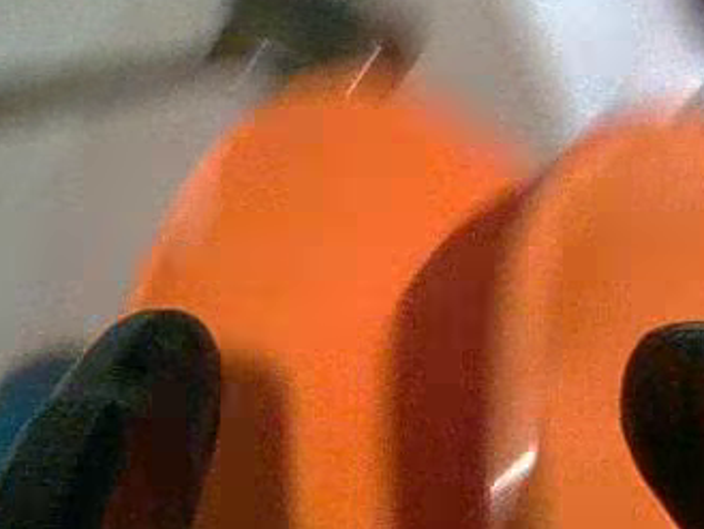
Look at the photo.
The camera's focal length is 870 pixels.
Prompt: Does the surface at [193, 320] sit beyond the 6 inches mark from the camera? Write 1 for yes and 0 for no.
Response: 0

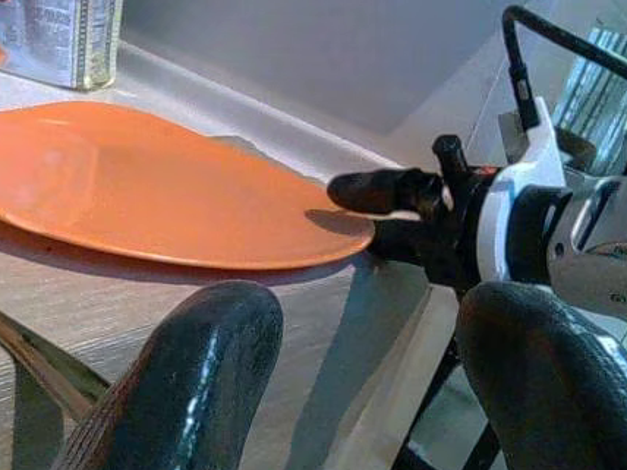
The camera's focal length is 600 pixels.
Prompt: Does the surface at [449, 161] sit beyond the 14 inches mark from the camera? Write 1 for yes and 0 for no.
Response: 0

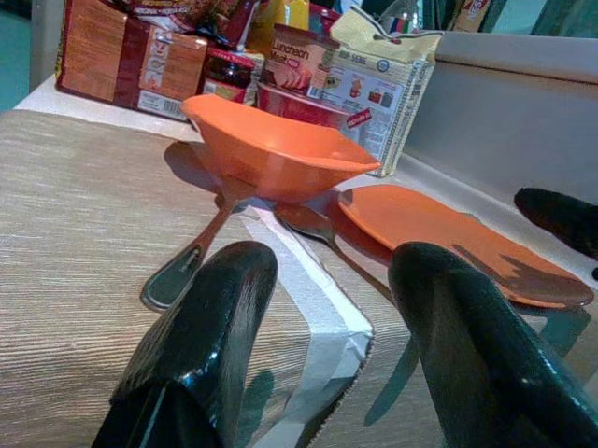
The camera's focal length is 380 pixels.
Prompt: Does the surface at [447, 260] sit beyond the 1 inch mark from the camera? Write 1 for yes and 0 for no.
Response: 1

